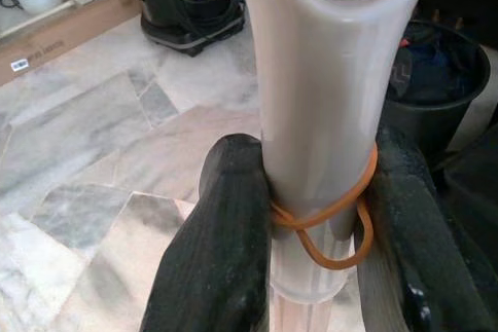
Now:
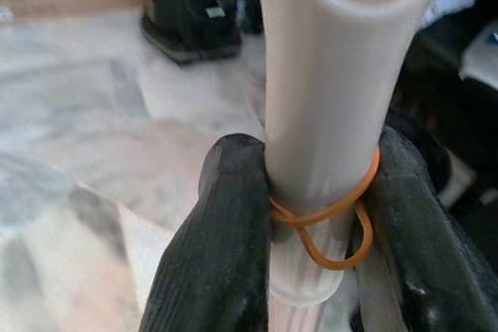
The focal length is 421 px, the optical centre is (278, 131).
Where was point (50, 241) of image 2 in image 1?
[125, 250]
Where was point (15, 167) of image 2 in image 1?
[74, 194]
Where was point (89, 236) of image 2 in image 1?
[157, 236]
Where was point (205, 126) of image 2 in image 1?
[232, 103]
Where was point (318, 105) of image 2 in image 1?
moved
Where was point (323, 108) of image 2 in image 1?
moved
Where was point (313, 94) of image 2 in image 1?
moved
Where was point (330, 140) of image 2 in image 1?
moved
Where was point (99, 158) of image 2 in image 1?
[144, 164]
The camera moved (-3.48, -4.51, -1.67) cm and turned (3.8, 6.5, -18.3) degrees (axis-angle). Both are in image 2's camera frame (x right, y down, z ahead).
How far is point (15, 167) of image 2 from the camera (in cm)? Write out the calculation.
In image 1: (74, 194)
Lens distortion: small
With the camera's turn undone = (74, 194) rotated by (-3.8, -6.5, 18.3) degrees = (-5, 147)
Disparity in x = -5 - 15 = -20 px
Pixels from centre = -5 - 278 = -283 px
Depth = (focal length · move right - pixels from centre · move ahead) / disparity = (421 · (-3.48) - (-283) · (-1.67)) / (-20) = (-1465.08 - 472.61) / (-20) = -1937.69 / (-20) = 96.9 cm
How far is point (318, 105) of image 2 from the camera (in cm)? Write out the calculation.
In image 1: it moved, so can't triangulate
Depth ≈ 6.4 cm
